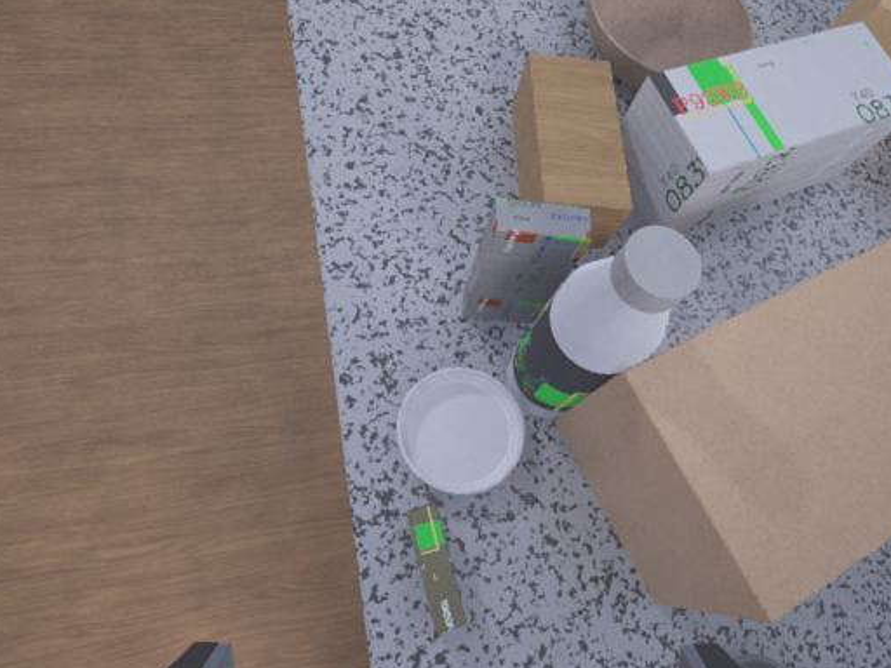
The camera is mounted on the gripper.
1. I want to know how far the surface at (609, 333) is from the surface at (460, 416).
~4.6 inches
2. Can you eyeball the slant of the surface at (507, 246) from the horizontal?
~90 degrees
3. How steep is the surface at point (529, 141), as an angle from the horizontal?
~89 degrees
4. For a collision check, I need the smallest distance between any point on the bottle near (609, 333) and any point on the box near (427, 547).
~3.1 inches
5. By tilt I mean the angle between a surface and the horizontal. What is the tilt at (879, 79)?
~0 degrees
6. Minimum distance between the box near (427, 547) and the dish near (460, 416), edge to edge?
~0.3 inches
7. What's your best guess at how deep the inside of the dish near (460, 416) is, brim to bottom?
~0.3 inches
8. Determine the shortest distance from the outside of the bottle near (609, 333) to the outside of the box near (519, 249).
~0.4 inches
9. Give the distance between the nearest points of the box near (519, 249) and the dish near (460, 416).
~1.4 inches
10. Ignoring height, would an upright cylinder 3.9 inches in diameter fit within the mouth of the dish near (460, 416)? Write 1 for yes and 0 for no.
0
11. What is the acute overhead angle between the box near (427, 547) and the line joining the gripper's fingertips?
~74 degrees
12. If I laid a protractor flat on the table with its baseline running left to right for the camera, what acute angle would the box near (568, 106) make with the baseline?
~88 degrees
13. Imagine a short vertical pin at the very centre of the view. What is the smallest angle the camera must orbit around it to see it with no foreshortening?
~66 degrees
